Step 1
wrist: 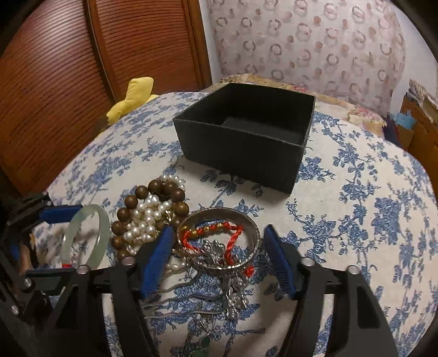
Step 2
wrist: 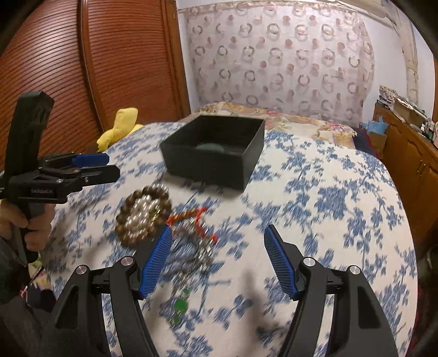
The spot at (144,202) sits 0.191 meters from the camera.
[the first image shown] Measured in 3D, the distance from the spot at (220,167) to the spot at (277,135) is 0.101 meters.
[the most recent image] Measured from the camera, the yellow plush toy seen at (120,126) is 0.597 meters away.
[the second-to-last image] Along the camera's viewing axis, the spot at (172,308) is 0.099 meters out.
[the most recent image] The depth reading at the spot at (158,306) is 0.119 meters.
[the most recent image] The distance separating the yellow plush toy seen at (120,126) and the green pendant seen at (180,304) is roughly 0.705 meters.
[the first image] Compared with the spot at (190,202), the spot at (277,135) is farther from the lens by 0.053 meters.
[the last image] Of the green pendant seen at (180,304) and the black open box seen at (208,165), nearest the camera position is the green pendant.
